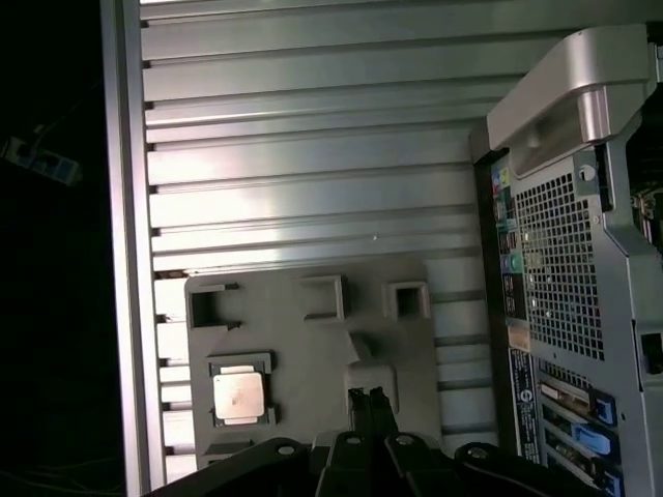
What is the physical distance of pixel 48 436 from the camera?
3.866ft

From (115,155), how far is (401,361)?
0.323 meters

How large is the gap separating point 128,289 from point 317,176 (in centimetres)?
20.1

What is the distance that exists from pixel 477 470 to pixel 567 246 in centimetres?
20.5

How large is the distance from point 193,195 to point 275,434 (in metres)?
0.228

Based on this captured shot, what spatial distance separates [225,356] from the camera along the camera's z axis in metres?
0.354

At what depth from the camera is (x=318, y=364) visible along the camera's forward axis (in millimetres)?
363

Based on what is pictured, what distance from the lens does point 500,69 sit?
37.5cm

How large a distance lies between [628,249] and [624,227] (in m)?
0.017

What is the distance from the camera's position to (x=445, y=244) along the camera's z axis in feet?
1.223

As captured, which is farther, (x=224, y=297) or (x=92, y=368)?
(x=92, y=368)

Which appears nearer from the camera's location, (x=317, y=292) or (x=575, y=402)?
(x=575, y=402)

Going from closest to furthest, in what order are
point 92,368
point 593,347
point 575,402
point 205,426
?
point 593,347 → point 575,402 → point 205,426 → point 92,368

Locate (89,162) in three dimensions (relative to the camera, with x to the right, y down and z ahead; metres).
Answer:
(-0.698, -0.275, 1.184)

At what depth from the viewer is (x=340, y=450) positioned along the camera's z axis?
102 millimetres

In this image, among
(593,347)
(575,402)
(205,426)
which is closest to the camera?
(593,347)

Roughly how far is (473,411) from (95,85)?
1327 millimetres

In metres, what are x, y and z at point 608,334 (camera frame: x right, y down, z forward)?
(0.152, 0.043, 0.221)

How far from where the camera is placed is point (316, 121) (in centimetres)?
37.8

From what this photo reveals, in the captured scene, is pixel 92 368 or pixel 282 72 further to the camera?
pixel 92 368

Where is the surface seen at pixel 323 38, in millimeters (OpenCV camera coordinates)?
(-5, -203, 381)

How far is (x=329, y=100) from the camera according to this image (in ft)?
1.242

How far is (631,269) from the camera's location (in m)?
0.202
